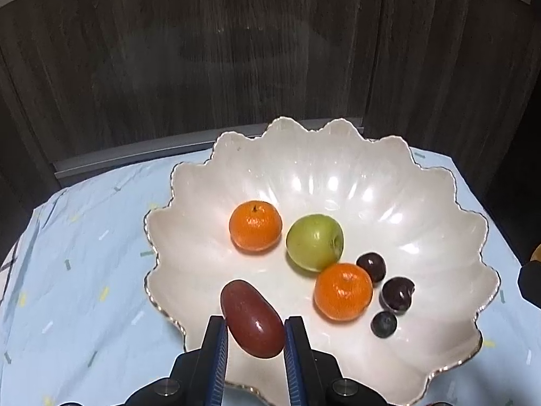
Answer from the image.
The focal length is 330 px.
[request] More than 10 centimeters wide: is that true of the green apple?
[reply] no
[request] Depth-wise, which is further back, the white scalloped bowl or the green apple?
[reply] the white scalloped bowl
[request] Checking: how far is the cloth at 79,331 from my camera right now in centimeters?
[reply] 25.7 centimeters
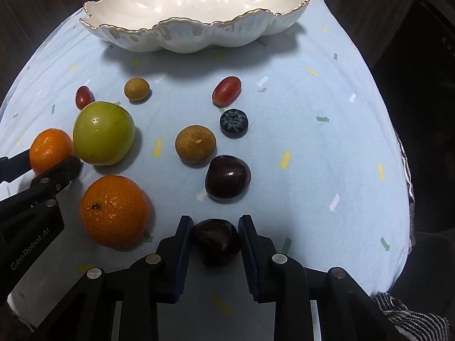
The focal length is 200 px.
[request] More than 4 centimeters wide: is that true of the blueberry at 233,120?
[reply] no
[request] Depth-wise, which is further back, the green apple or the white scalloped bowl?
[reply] the white scalloped bowl
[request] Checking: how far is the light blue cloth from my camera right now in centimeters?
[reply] 17.5 centimeters
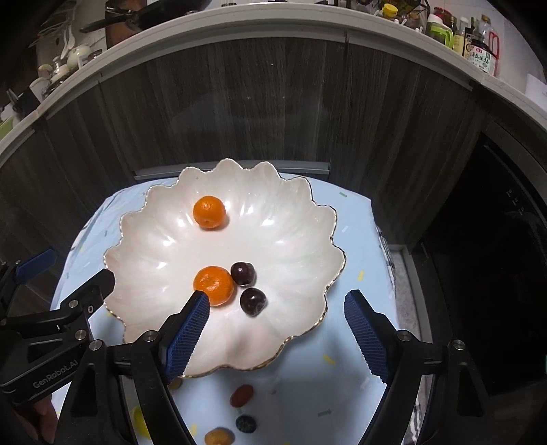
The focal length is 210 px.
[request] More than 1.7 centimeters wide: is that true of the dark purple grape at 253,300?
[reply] yes
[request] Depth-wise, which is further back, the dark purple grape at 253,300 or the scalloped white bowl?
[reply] the scalloped white bowl
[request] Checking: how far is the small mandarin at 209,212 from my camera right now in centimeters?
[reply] 28.0 centimeters
